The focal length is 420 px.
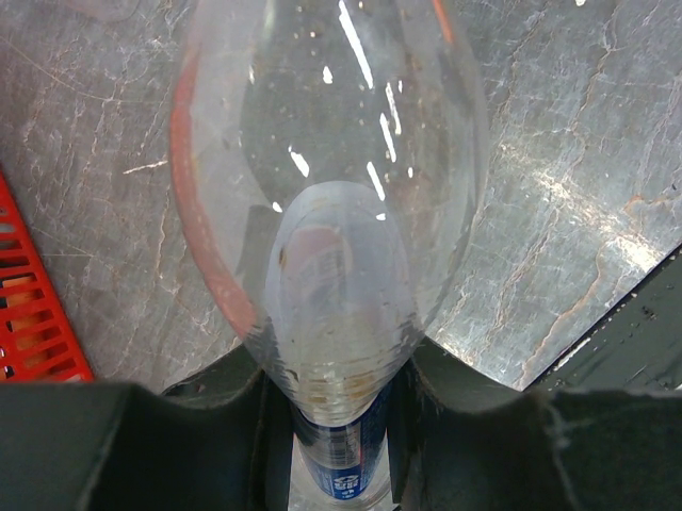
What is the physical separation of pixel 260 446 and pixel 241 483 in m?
0.012

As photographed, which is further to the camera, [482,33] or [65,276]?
[65,276]

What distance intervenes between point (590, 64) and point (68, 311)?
1.428 ft

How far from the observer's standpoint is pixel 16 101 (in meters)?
0.338

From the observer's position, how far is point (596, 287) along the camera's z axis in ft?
0.898

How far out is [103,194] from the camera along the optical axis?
0.333 m

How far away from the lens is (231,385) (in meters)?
0.079

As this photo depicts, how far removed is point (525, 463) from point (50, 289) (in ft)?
1.290

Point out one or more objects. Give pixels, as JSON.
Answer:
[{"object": "blue-labelled bottle", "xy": [330, 213]}]

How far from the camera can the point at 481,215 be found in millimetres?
285

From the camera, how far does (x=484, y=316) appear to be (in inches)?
11.39

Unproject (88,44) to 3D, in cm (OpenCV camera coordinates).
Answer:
(-20.1, -16.5, 32.1)

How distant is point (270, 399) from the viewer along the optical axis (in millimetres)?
84

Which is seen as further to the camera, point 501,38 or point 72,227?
point 72,227

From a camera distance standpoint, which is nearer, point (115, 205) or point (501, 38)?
point (501, 38)

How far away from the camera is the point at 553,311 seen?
0.280 m

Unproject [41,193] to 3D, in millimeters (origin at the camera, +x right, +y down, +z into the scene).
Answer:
(-255, -53, 344)
